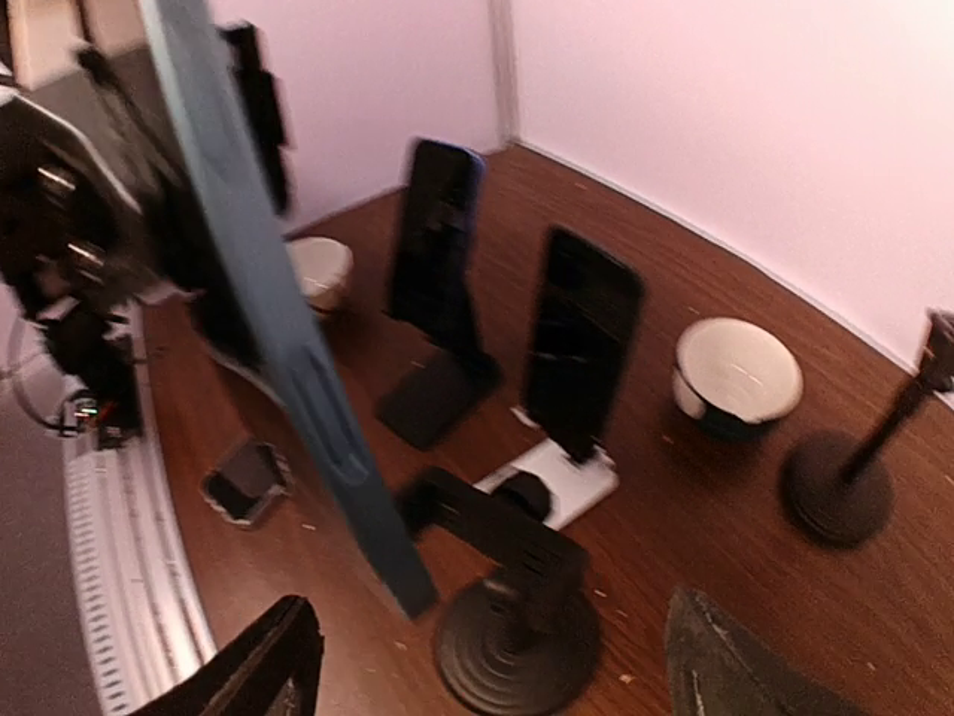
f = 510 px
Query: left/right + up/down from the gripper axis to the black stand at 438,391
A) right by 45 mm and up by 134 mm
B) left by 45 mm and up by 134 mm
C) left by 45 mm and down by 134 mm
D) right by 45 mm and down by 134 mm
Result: C
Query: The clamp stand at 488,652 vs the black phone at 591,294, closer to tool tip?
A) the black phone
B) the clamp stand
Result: A
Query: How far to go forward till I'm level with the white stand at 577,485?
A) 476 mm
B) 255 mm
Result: B
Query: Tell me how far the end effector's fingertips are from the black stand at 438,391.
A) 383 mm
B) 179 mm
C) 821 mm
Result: A
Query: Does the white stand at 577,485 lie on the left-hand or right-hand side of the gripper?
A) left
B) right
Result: B
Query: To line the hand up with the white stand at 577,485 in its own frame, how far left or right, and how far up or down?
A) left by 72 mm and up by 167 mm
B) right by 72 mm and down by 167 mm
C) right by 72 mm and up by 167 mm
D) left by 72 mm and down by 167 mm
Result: B
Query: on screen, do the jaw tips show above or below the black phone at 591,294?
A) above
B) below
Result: B
